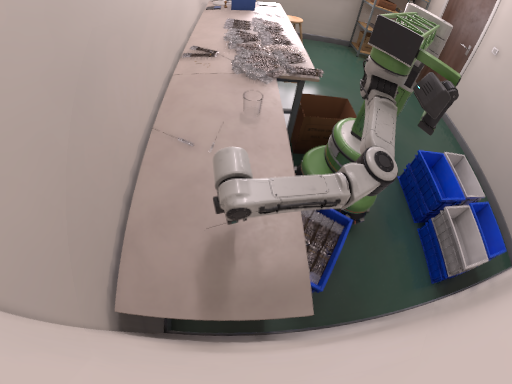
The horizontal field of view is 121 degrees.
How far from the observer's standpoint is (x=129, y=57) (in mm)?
659

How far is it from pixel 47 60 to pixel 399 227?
200.6 cm

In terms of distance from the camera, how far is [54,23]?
0.273m

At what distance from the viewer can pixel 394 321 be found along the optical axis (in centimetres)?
49.5

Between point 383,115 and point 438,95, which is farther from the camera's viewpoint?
point 383,115

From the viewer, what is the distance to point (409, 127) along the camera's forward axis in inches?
88.43

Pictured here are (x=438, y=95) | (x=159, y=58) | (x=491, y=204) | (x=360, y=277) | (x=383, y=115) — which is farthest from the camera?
(x=491, y=204)

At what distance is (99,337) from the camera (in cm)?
29.4

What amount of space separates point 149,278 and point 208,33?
165.2 cm

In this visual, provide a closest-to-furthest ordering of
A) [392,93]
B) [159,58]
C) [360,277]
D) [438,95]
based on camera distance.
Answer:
1. [438,95]
2. [392,93]
3. [159,58]
4. [360,277]

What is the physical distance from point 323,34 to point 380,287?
3607 mm

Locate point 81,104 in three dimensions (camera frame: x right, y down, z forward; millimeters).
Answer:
(-412, -207, 442)

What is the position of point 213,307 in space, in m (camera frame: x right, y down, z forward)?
(-0.111, 0.302, 0.577)

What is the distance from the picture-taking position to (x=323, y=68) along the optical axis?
2.705 m

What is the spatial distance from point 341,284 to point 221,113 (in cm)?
116.2

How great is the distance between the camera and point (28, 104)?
0.882 feet

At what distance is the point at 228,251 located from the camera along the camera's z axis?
2.184ft

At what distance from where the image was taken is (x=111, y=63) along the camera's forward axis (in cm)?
54.9

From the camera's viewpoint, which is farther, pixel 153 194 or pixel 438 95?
pixel 153 194

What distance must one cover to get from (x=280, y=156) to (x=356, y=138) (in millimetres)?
668

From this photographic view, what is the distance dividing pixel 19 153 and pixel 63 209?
17.1 cm

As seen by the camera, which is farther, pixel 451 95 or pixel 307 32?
pixel 307 32

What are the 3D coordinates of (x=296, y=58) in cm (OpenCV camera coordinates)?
(24.6, -81.2, 130.7)
